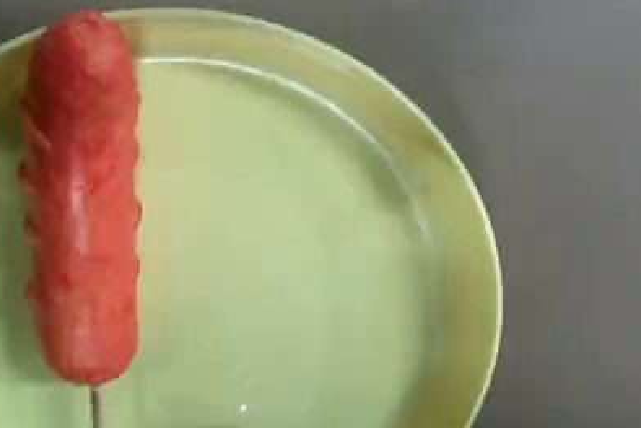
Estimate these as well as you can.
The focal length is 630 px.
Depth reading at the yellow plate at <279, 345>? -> 7.7 inches, roughly.
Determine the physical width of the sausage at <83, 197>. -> 0.9 inches wide.
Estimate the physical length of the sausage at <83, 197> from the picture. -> About 3.3 inches.
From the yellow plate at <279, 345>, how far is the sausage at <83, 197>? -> Somewhere around 3.3 inches.
